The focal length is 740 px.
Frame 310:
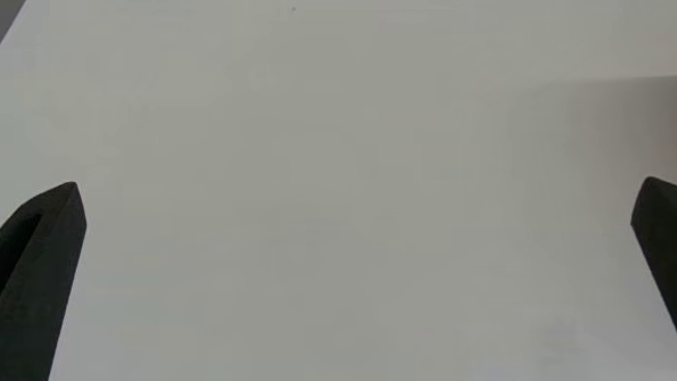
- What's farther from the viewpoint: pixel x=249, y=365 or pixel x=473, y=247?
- pixel x=473, y=247
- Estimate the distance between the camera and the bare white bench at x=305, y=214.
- ~39.0 centimeters
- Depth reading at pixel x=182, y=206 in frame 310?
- ~39.6 centimeters
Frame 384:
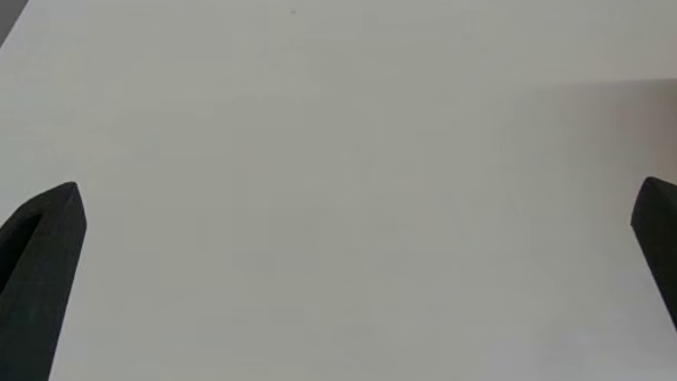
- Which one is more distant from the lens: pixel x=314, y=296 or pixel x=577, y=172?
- pixel x=577, y=172
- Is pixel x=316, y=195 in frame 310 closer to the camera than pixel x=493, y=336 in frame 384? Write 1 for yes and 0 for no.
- 0
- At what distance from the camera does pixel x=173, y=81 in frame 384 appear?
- ~48.4 centimeters
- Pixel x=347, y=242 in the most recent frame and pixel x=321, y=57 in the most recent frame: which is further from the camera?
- pixel x=321, y=57 in the most recent frame
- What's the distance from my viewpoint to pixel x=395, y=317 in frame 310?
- ~34.0 centimeters
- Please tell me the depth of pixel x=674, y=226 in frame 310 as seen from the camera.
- ~11.2 centimeters
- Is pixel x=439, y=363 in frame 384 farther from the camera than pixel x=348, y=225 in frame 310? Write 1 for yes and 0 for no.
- 0
